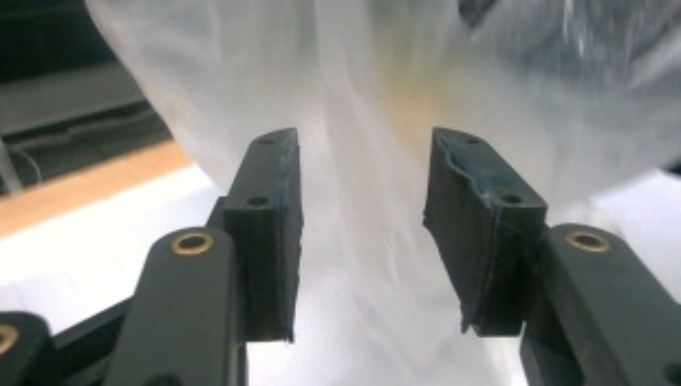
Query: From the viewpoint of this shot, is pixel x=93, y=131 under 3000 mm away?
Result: yes
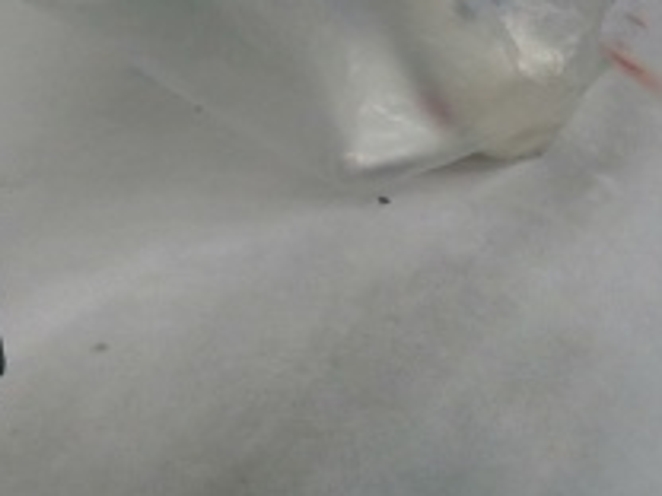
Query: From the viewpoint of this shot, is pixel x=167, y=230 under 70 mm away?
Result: no
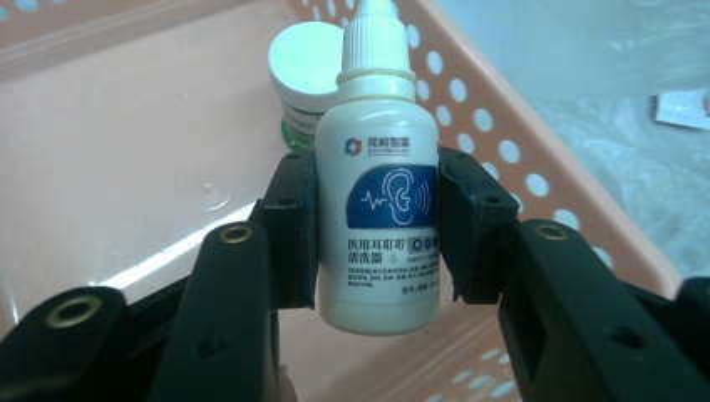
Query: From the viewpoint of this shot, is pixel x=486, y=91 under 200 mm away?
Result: yes
